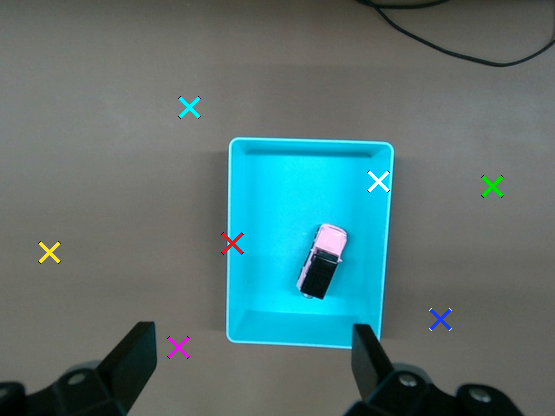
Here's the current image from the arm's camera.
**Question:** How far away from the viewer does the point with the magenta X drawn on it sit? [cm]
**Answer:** It's roughly 64.2cm from the lens.

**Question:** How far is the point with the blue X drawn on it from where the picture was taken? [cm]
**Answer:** Depth: 61.2cm.

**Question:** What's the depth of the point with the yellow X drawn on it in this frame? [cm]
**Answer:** Maybe 63.1cm.

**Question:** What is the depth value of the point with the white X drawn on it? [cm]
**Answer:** That's 53.1cm.

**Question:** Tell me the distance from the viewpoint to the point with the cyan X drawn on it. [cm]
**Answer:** About 58.8cm from the camera.

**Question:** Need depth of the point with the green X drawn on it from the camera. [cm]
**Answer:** The camera is 58.0cm from the point with the green X drawn on it.

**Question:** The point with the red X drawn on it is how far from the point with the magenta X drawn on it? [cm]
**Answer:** ~26.7cm

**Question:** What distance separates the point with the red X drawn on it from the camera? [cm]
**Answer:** The depth is 53.1cm.

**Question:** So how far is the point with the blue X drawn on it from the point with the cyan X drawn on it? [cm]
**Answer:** 59.3cm

